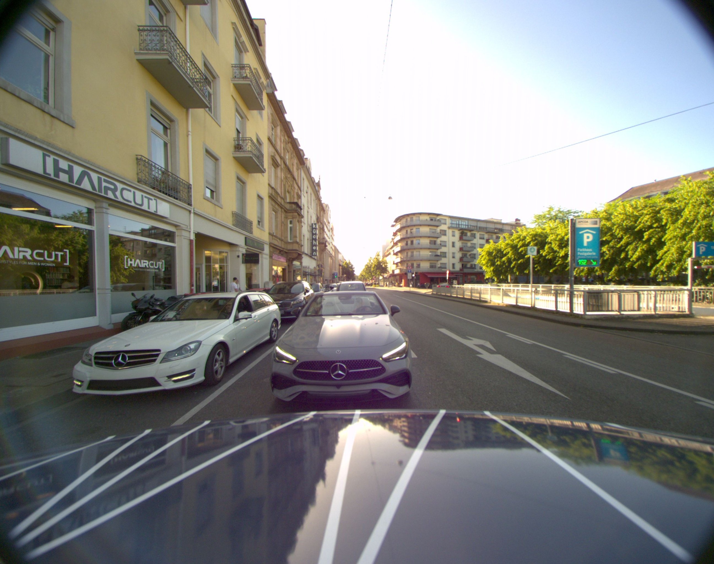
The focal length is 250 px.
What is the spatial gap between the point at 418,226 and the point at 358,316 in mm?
59616

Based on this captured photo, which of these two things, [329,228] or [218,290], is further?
[329,228]

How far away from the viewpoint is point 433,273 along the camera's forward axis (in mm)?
60387

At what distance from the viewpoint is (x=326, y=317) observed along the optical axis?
5.47 metres

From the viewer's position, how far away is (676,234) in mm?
14717

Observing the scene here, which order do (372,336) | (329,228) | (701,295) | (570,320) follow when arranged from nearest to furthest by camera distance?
(372,336), (570,320), (701,295), (329,228)

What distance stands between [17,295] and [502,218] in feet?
302

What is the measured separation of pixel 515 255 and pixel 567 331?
24134mm

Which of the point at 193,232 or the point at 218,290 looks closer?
the point at 193,232

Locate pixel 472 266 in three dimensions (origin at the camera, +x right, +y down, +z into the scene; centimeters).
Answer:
(3043, -491, 6699)

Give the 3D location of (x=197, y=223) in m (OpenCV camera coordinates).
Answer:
(-6.78, -2.59, 10.60)

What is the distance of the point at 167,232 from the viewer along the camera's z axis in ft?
30.1

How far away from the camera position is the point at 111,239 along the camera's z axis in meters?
7.11

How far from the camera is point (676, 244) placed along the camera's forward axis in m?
14.5

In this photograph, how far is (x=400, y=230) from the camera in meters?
67.5

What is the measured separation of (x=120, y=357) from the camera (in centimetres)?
337

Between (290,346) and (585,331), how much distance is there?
10.0 m

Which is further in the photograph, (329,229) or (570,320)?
(329,229)

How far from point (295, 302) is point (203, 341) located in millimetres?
5662

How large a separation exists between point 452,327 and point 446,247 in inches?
2325

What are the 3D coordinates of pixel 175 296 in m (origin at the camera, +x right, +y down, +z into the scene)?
(-6.98, 0.45, 9.58)

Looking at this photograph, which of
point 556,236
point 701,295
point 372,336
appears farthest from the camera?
point 556,236

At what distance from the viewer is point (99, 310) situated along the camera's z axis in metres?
6.64
